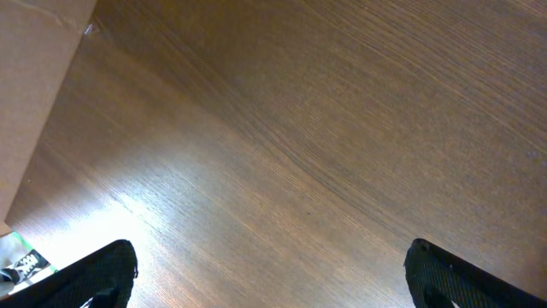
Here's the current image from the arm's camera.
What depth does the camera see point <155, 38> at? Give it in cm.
38.6 centimeters
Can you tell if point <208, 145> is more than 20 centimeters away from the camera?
yep
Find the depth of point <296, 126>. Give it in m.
0.349 meters
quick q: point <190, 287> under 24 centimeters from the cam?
nope
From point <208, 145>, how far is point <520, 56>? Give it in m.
0.369 meters
